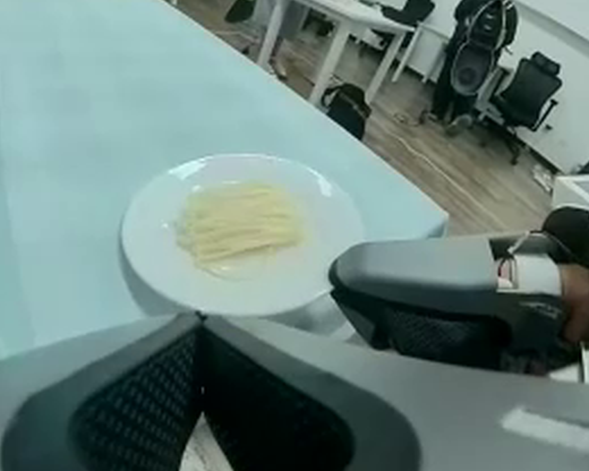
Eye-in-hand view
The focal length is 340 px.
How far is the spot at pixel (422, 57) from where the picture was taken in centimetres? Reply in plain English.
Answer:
The depth of the spot at pixel (422, 57) is 419 cm.
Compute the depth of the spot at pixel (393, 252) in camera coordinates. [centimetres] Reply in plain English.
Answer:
Looking through the camera, the spot at pixel (393, 252) is about 17 cm away.
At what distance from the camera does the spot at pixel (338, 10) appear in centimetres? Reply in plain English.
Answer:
Relative to the camera, the spot at pixel (338, 10) sits at a depth of 159 cm.
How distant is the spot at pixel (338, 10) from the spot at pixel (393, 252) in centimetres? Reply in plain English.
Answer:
The distance from the spot at pixel (393, 252) to the spot at pixel (338, 10) is 185 cm.
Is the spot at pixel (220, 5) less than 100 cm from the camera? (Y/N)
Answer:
N
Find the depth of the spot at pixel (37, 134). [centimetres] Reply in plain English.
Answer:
Measured from the camera, the spot at pixel (37, 134) is 21 cm away.
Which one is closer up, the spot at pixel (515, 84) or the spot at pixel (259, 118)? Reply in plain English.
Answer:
For the spot at pixel (515, 84) versus the spot at pixel (259, 118), closer to the camera is the spot at pixel (259, 118).
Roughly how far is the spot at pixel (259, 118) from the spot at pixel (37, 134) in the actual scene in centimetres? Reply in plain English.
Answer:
Straight-line distance, the spot at pixel (259, 118) to the spot at pixel (37, 134): 24 cm.
